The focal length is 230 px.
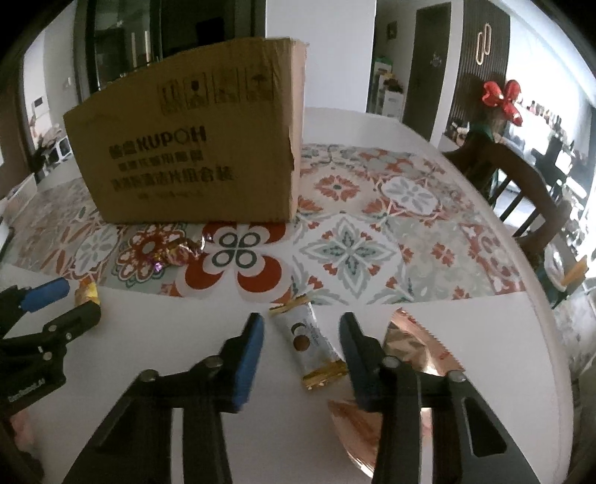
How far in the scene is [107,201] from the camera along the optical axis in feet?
0.572

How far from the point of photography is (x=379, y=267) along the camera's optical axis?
172mm

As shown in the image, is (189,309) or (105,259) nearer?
(189,309)

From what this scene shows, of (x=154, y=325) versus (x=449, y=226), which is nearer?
(x=154, y=325)

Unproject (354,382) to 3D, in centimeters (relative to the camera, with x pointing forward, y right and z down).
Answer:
(7.9, 2.1, 4.9)

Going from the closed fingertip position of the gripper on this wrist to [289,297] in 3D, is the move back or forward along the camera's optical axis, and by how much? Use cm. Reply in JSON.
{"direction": "forward", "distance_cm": 2.4}

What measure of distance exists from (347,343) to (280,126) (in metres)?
0.132

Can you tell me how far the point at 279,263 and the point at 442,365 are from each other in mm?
129

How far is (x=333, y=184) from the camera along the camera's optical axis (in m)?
0.252

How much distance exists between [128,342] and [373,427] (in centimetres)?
16.0

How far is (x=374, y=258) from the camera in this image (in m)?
0.178

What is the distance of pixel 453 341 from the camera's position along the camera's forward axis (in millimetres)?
128

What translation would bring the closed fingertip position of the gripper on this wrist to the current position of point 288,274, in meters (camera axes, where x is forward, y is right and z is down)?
(0.036, -0.010, -0.023)

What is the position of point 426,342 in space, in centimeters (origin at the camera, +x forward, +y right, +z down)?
(9.4, 6.1, 4.2)

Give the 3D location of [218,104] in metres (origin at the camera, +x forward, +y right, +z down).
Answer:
(0.117, -0.053, -0.097)

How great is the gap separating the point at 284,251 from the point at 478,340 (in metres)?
0.170

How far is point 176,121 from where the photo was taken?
12.3cm

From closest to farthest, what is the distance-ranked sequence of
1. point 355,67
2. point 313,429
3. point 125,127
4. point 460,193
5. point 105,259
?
point 313,429 < point 125,127 < point 105,259 < point 460,193 < point 355,67

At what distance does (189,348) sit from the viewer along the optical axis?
12.4cm

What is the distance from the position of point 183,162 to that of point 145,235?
3.77 inches

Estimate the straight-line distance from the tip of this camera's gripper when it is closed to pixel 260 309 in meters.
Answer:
0.033

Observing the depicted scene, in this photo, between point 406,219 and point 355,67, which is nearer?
point 406,219

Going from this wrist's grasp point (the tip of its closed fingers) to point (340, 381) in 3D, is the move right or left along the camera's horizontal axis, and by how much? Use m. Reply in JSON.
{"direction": "right", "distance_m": 0.021}

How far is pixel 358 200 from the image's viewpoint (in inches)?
9.13

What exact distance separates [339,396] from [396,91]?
378.6 centimetres

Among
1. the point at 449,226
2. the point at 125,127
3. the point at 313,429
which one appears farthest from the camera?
the point at 449,226

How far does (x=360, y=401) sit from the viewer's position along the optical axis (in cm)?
6.9
